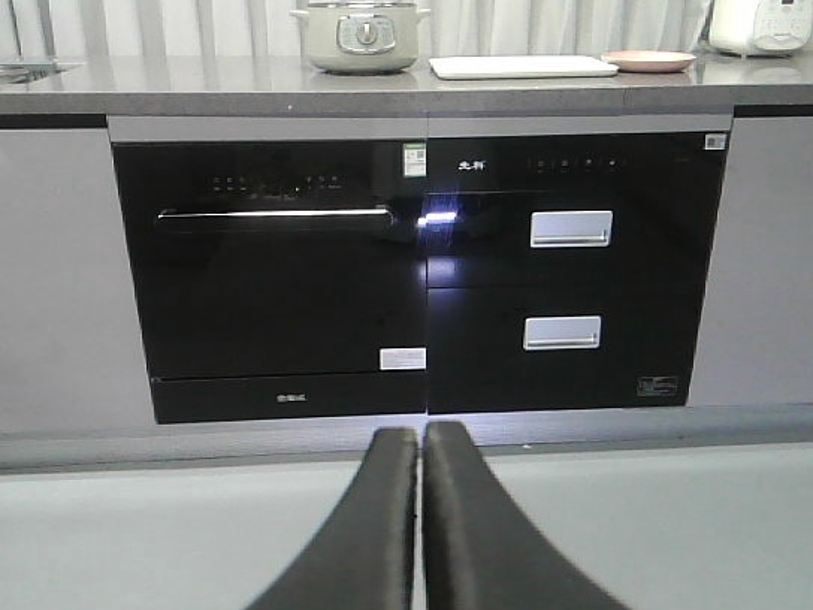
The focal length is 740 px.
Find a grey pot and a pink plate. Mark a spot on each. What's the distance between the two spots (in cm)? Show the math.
Grey pot: at (359, 36), depth: about 148.9 cm
Pink plate: at (650, 60), depth: about 154.4 cm
Gap in the image plane: about 60.3 cm
Depth gap = 154.4 - 148.9 = 5.5 cm
Straight-line distance = sqrt(gap in the image plane^2 + depth gap^2) = sqrt(60.3^2 + 5.5^2) = 60.6 cm
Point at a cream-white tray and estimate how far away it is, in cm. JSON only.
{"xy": [523, 65], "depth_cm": 162.4}
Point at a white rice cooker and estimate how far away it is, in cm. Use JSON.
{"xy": [759, 11], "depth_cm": 174.0}
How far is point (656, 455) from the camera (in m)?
1.687
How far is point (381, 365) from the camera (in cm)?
159.4
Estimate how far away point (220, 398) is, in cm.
159.9
